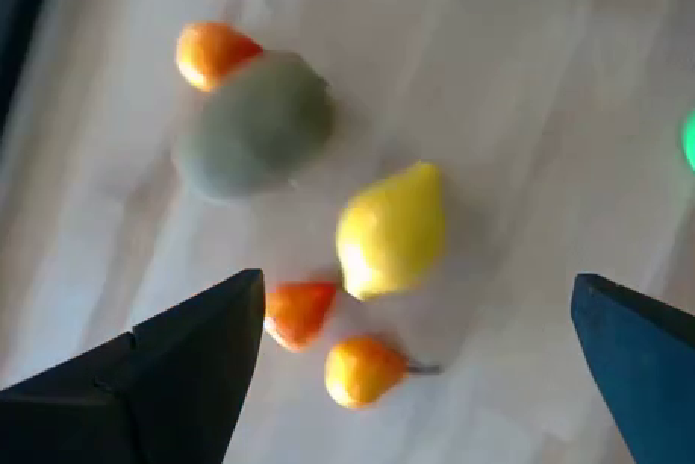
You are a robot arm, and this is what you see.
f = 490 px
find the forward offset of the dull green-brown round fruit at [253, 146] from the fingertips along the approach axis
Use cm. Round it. around 9 centimeters
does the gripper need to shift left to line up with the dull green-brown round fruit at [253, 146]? yes
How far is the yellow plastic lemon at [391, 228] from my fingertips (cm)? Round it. around 9 centimeters
